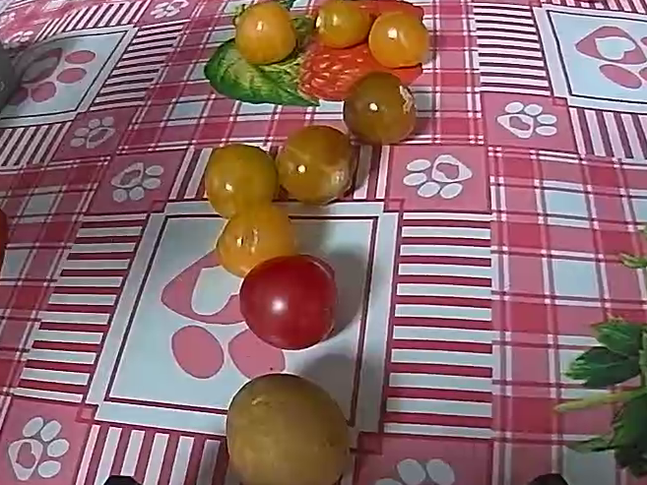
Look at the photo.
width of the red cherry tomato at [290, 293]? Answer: approximately 2.2cm
